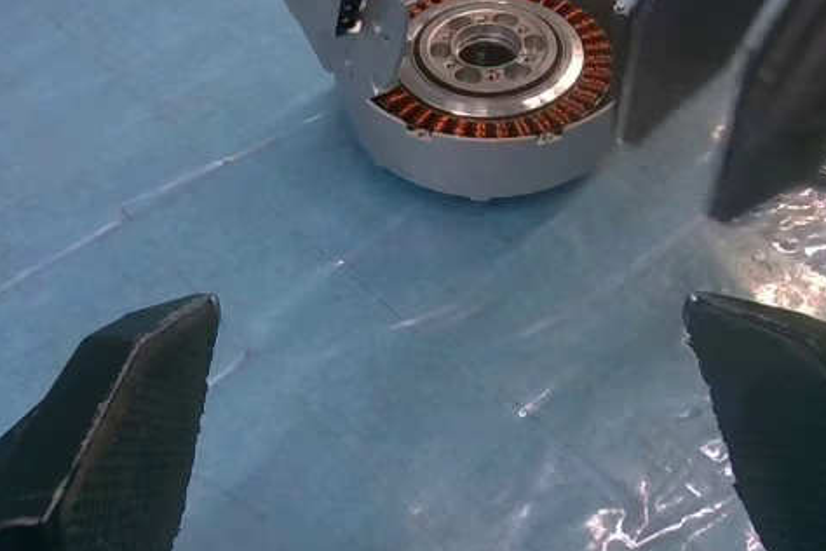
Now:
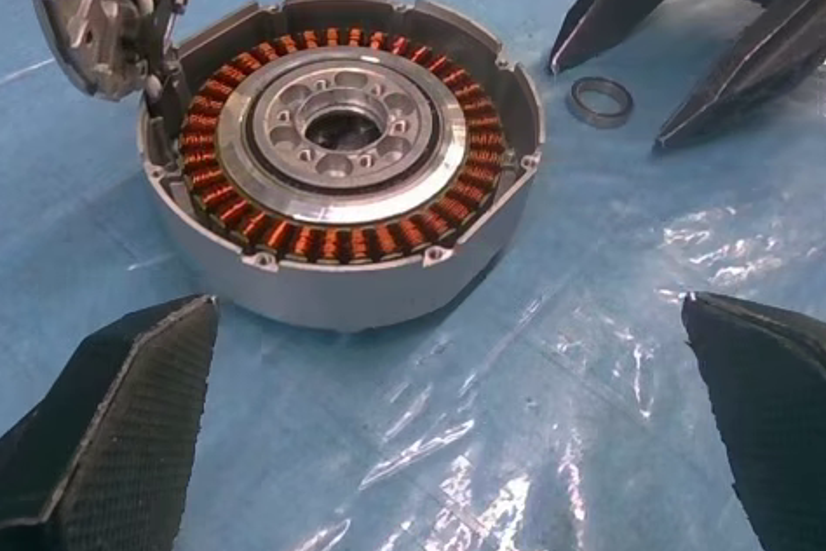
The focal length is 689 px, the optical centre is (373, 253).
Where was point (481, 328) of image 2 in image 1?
hidden
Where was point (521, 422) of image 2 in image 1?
hidden
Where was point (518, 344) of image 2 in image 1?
hidden
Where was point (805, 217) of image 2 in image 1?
out of view
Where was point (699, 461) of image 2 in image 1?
out of view
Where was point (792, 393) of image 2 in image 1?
on the gripper
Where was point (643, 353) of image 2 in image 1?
out of view
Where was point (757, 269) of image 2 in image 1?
out of view
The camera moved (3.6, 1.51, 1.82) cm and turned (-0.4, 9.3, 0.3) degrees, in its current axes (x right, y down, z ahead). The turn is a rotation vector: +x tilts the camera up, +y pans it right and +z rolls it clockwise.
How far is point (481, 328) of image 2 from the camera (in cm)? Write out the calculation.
Match in image 1: hidden, so can't triangulate
Depth by eye ~ 15.9 cm
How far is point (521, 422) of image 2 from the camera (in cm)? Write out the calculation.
Match in image 1: hidden, so can't triangulate
Depth by eye ~ 14.5 cm
